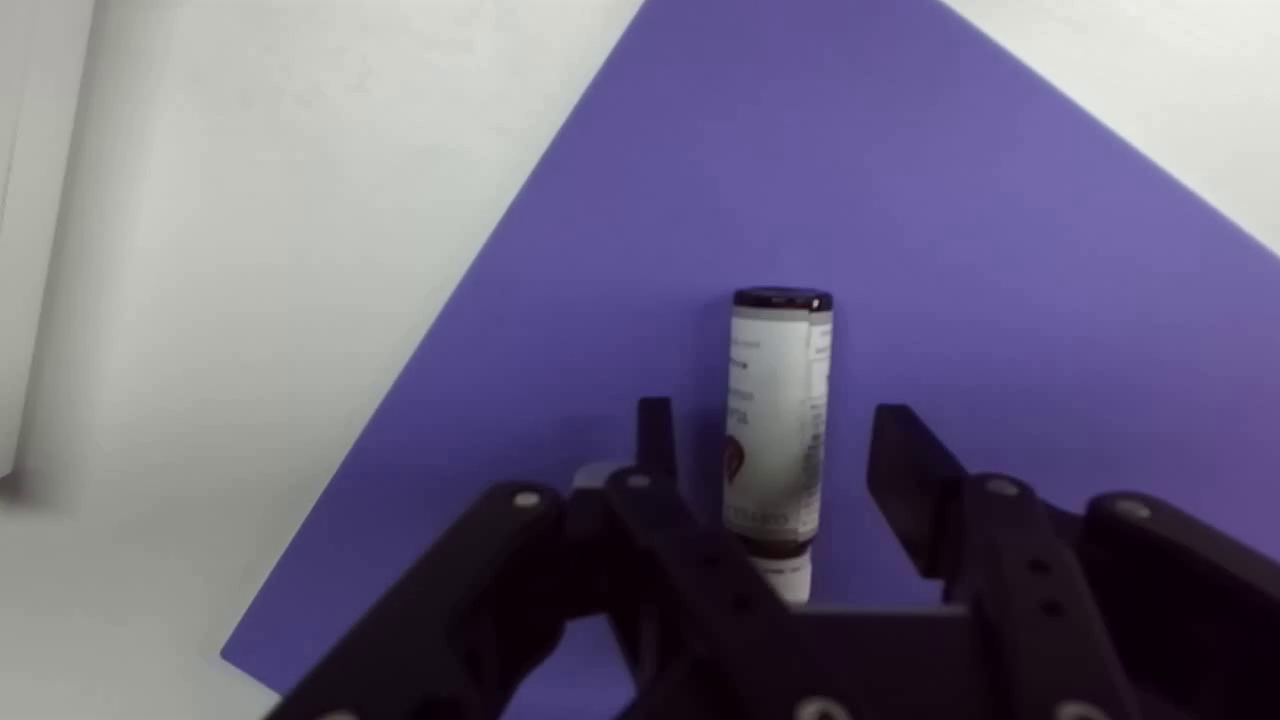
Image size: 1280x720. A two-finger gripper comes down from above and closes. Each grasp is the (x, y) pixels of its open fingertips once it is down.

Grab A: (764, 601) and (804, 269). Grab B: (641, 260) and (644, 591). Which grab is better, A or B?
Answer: A

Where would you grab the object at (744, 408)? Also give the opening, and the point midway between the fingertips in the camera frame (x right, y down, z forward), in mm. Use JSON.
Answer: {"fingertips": [[680, 439], [861, 446]], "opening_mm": 47, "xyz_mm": [33, 21, 192]}

